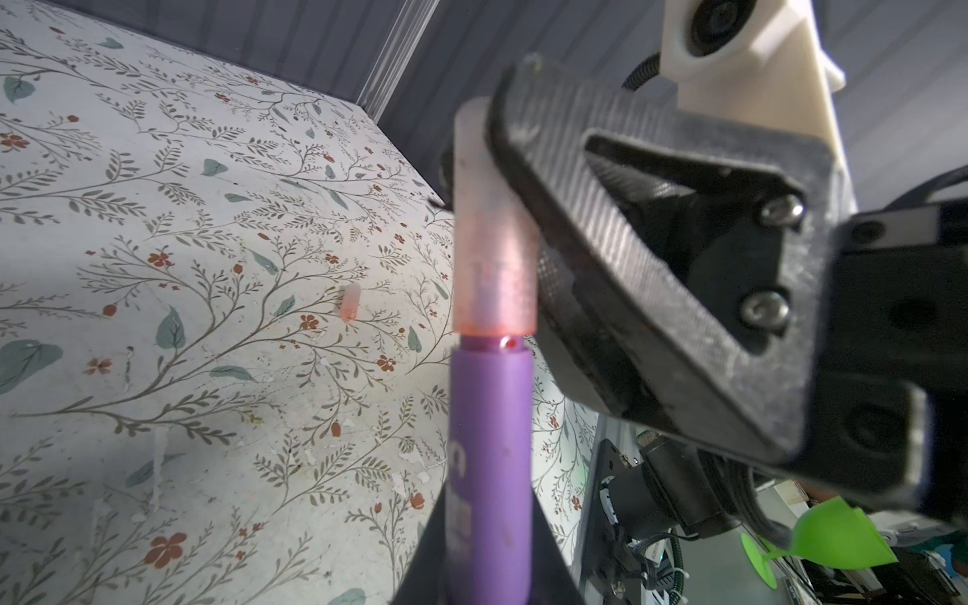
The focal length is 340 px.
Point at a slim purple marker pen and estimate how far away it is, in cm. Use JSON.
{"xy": [479, 234], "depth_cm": 5.6}
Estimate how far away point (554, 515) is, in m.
0.343
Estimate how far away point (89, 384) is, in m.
0.181
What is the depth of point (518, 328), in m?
0.057
